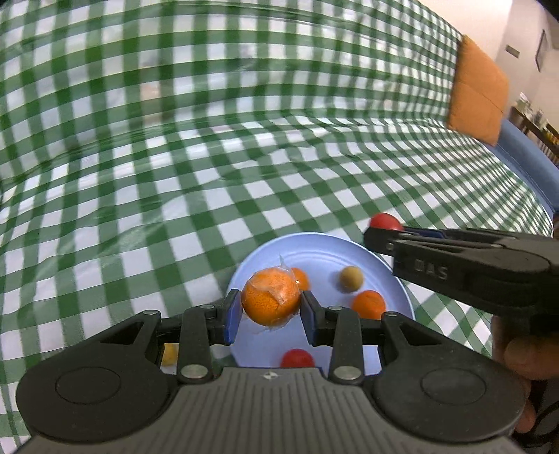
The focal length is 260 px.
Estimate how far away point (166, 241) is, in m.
0.283
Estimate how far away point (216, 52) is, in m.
0.369
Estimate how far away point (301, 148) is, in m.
0.441
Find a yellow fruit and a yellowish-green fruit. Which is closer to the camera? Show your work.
Yellow fruit: pixel (170, 353), depth ≈ 19.6 cm
Yellowish-green fruit: pixel (351, 278), depth ≈ 26.7 cm
Depths: 19.6 < 26.7
Closer to the camera: yellow fruit
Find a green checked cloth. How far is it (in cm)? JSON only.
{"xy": [175, 175], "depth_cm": 35.5}
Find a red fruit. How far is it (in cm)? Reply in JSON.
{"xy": [298, 358], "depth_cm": 20.6}
